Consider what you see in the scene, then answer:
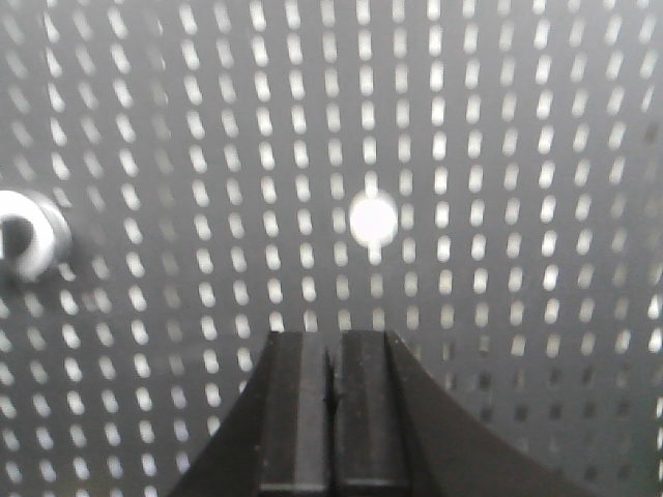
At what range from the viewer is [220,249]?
23.5cm

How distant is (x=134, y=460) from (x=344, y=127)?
0.182 m

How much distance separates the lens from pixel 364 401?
8.8 centimetres

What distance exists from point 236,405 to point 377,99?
0.570ft

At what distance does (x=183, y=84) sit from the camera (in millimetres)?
230

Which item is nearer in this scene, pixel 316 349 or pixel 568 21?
pixel 316 349

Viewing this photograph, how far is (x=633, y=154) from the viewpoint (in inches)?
9.08

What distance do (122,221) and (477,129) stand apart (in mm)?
166

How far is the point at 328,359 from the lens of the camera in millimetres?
105

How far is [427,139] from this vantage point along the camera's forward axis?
232 mm

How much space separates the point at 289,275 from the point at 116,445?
0.113m

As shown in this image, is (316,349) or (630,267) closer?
(316,349)

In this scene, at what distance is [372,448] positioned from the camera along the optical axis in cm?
7.7

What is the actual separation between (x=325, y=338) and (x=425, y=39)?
0.141m

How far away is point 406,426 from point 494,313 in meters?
0.166

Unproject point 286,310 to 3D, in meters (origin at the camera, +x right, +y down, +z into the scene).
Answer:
(-0.020, 0.037, 0.235)

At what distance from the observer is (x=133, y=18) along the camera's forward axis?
22.8cm

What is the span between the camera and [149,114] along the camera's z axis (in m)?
0.232

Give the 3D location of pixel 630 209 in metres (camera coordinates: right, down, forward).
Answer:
(0.134, -0.009, 0.231)

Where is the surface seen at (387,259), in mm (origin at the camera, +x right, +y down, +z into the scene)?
(26, 13, 234)
